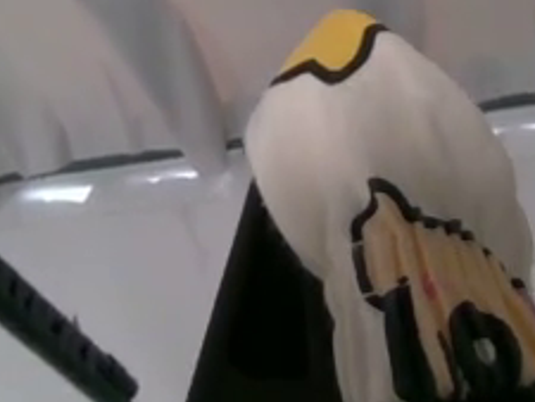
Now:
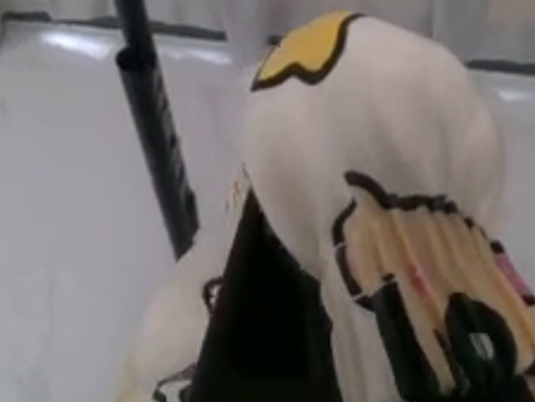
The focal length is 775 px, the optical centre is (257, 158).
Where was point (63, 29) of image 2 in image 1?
[37, 184]
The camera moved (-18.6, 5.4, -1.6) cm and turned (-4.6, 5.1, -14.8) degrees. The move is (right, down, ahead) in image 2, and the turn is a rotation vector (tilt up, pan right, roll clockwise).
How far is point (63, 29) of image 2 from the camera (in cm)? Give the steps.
In image 1: (37, 184)
Lens distortion: small
With the camera's turn undone = (37, 184) rotated by (4.6, -5.1, 14.8) degrees = (-31, 54)
Disparity in x = -31 - 63 = -94 px
Pixels from centre = -31 - 257 = -288 px
Depth = (focal length × move right - pixels from centre × move ahead) / disparity = (775 × (-18.6) - (-288) × (-1.6)) / (-94) = (-14415 - 460.8) / (-94) = -14875.8 / (-94) = 158.3 cm
